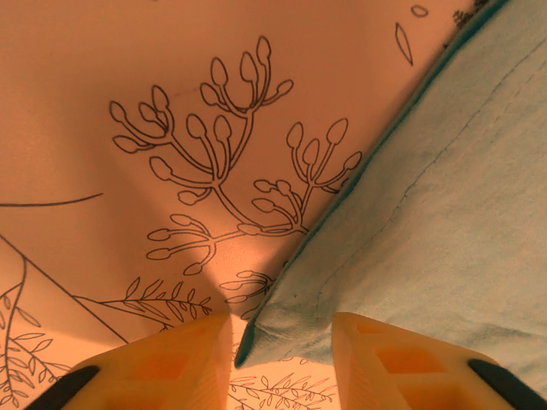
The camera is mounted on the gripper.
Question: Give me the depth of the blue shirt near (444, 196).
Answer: 90 millimeters

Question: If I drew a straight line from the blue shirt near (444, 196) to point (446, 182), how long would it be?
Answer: 5 millimeters

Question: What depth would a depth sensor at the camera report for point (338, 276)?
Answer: 94 millimeters

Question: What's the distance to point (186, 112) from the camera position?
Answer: 63 millimeters

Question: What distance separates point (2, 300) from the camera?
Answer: 74 millimeters

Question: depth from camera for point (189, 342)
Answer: 73 millimeters

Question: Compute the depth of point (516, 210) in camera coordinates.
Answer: 100 millimeters

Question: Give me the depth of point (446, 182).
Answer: 87 millimeters

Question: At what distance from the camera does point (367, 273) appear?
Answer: 98 millimeters

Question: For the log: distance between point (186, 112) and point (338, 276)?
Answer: 59 millimeters

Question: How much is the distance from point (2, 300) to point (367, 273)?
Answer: 91 millimeters

